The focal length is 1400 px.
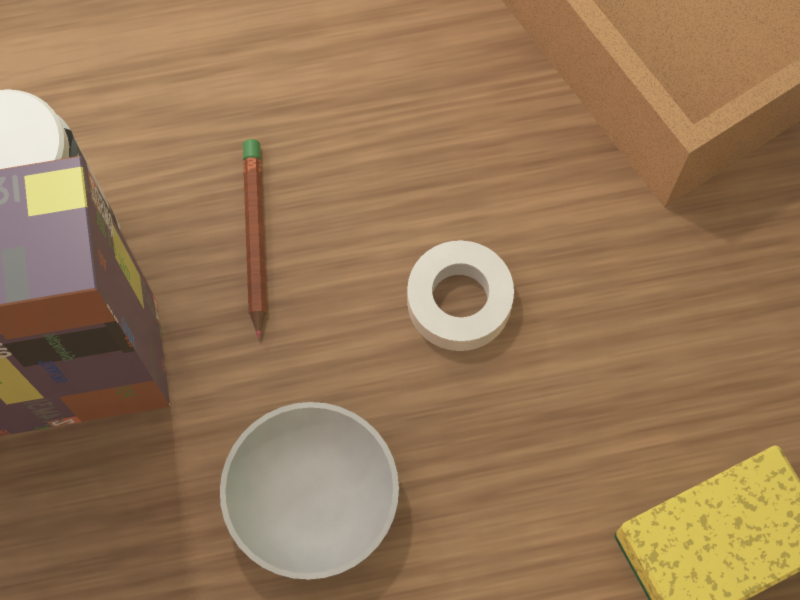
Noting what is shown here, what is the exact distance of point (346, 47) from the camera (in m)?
0.848

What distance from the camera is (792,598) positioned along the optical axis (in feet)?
2.428

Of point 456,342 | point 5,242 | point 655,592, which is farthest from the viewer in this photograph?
point 456,342

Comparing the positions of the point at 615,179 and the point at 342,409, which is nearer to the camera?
the point at 342,409

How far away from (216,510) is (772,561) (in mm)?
294

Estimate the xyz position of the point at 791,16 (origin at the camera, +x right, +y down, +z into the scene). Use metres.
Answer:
(0.239, -0.173, 0.850)

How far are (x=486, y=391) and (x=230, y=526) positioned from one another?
0.527 ft

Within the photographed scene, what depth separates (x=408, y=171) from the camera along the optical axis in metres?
0.821

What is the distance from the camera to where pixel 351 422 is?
0.747 m

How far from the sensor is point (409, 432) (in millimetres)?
770

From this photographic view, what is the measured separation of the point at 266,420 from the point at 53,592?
0.146m

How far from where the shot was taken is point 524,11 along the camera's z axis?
2.741ft

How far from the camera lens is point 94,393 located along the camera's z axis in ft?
2.383

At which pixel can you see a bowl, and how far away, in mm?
(309, 490), 756 mm

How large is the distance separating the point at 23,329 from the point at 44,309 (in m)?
0.025

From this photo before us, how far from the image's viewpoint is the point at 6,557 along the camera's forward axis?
74.8cm

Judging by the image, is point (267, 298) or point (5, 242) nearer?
point (5, 242)

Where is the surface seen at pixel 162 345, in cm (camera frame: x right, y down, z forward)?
(-13.4, 2.6, 78.7)
